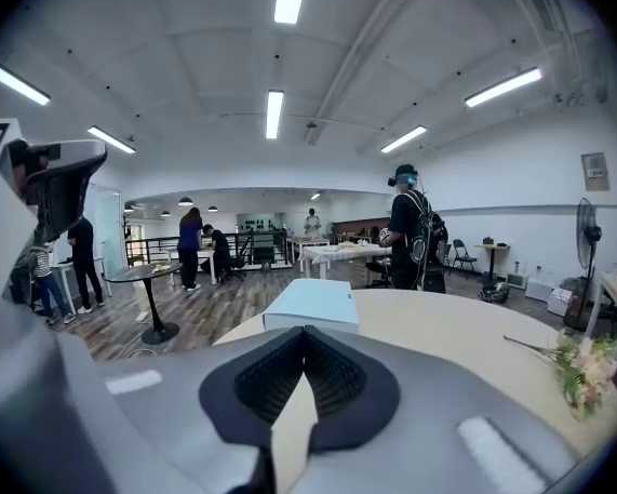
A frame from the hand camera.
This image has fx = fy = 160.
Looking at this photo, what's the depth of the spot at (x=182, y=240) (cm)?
246.3 centimetres.
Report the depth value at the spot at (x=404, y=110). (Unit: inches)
96.5 inches.
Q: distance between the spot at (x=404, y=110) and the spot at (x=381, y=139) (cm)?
117.3 centimetres.
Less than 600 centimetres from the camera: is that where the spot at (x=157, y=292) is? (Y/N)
Y.
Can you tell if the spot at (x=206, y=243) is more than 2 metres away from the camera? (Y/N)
Y.
